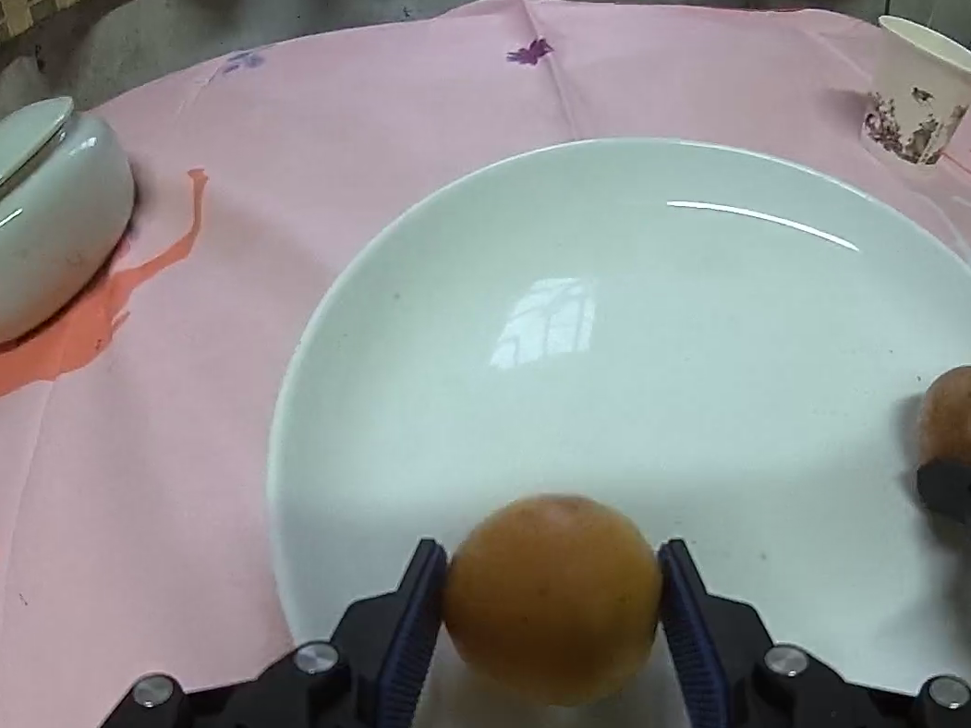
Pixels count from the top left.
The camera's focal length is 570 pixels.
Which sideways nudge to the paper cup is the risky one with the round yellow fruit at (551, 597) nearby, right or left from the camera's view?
left
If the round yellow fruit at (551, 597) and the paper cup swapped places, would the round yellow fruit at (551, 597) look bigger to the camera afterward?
no
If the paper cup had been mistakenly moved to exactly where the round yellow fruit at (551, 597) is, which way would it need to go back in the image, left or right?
right
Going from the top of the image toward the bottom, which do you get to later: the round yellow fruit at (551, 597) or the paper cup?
the round yellow fruit
